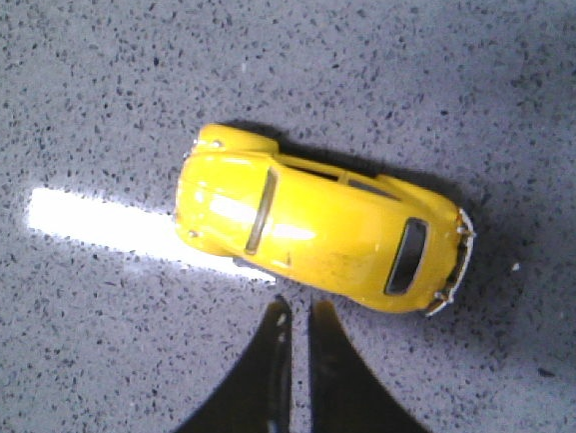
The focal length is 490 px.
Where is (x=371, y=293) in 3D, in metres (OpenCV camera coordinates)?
(0.027, 0.025, 0.159)

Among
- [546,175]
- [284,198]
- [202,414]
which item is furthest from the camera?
[546,175]

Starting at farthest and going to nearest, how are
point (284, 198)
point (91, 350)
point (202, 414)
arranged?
point (91, 350), point (284, 198), point (202, 414)

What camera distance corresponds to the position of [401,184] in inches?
6.76

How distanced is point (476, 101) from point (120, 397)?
0.616ft

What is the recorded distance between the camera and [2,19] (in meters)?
0.204

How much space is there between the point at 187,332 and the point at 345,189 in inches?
3.79

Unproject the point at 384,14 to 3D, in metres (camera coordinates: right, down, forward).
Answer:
(0.037, -0.077, 0.185)

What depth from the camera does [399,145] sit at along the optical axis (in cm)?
18.8

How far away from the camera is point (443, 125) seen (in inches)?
7.29

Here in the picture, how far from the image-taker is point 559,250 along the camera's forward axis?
18.4cm

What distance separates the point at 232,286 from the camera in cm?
20.1

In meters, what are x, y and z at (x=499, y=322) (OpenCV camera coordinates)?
(0.081, 0.040, 0.188)

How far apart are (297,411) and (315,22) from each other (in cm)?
15.5

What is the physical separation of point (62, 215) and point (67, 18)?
0.265ft

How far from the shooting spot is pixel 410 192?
169 mm

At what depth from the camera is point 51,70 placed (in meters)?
0.203

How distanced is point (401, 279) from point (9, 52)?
0.600 ft

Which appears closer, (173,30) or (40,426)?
(173,30)

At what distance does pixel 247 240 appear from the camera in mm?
165

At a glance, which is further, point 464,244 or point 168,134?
point 168,134

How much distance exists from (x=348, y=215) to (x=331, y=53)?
2.82 inches

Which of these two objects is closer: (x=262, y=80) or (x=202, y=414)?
(x=202, y=414)
